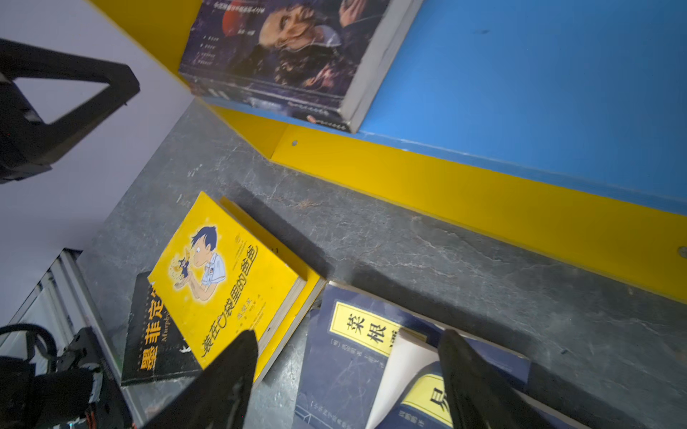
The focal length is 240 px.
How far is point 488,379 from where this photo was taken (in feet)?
0.224

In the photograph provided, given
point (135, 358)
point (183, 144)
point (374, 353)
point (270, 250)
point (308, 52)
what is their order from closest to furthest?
point (308, 52)
point (374, 353)
point (270, 250)
point (135, 358)
point (183, 144)

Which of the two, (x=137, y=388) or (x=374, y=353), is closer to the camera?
(x=374, y=353)

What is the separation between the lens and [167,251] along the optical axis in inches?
13.86

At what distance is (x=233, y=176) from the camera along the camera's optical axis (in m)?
0.425

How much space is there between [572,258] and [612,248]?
0.031m

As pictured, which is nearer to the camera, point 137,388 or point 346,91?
point 346,91

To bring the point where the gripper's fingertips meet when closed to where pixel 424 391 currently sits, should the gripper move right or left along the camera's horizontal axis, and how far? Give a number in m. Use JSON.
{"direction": "right", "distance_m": 0.063}

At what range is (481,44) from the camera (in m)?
0.171

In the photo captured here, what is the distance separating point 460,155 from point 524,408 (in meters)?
0.125

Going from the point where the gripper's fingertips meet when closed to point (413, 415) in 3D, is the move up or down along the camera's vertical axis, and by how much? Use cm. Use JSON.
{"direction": "down", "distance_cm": 10.5}

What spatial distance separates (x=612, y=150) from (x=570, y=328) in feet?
0.549

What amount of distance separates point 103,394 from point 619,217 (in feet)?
2.183

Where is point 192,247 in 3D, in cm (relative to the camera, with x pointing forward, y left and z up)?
(34.1, 22.0, -5.4)

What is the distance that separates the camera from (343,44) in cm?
16.7

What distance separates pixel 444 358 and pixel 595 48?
0.621 ft

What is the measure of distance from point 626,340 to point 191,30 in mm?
479

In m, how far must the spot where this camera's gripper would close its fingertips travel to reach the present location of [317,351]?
0.181

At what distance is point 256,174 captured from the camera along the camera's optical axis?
0.408m

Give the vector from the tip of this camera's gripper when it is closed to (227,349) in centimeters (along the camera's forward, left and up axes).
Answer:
(-1.6, 3.8, 0.7)

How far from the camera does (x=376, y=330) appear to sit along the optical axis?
0.238 meters

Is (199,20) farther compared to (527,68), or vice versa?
(199,20)

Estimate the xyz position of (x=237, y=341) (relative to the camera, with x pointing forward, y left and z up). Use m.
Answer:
(0.083, 0.038, -0.043)

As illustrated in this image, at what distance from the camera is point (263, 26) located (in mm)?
211

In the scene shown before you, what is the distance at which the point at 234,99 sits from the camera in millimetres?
230

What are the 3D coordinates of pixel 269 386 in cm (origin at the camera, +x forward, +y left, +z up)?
(28.4, 9.2, -19.8)

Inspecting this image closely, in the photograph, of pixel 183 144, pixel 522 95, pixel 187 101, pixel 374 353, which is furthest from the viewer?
pixel 187 101
